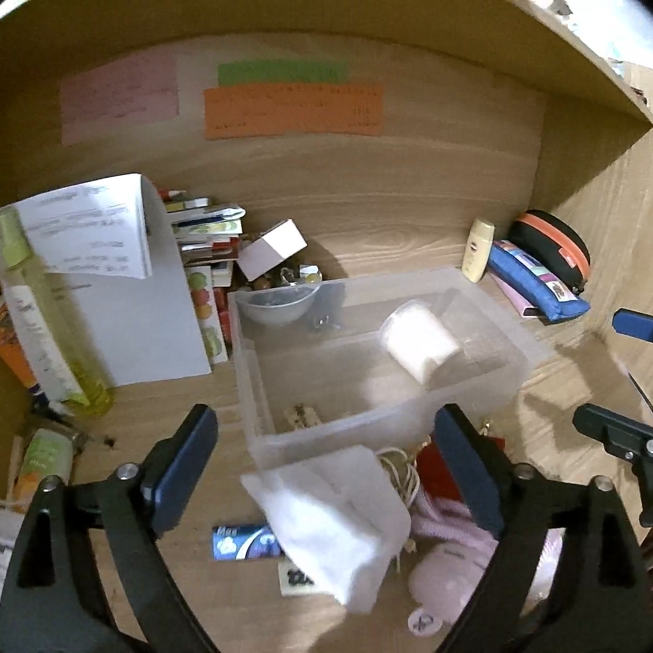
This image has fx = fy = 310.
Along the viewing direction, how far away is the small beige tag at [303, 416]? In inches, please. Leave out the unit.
9.7

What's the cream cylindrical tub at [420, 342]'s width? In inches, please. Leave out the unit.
2.6

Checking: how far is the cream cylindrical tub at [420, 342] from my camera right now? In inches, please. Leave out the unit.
10.5

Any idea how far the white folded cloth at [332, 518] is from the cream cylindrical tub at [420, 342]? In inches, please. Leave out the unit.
6.7

